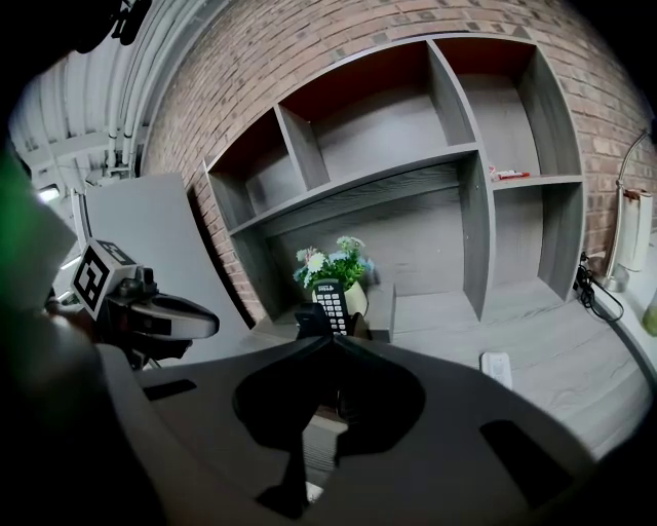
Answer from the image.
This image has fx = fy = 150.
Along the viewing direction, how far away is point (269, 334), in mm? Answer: Depth: 463 millimeters.
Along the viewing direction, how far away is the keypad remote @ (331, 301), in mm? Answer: Depth: 249 millimeters.
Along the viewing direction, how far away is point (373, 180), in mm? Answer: Depth: 312 millimeters.
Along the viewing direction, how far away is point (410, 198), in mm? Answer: Depth: 330 millimeters.
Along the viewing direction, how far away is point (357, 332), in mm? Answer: Depth: 235 millimeters.
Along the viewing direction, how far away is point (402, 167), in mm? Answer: Depth: 233 millimeters.
